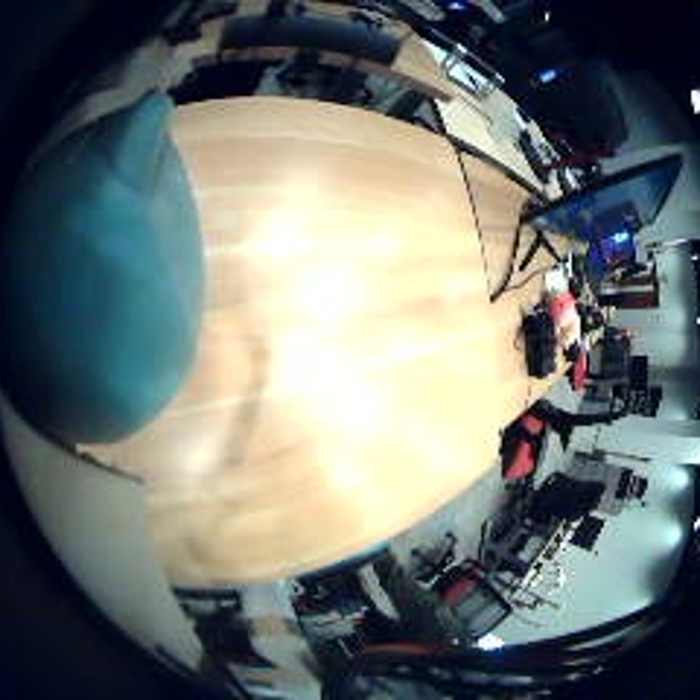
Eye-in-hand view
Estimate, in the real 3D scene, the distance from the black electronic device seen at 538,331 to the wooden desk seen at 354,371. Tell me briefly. About 53.2 cm apart.
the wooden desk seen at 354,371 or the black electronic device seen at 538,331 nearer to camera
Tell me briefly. Closer: the wooden desk
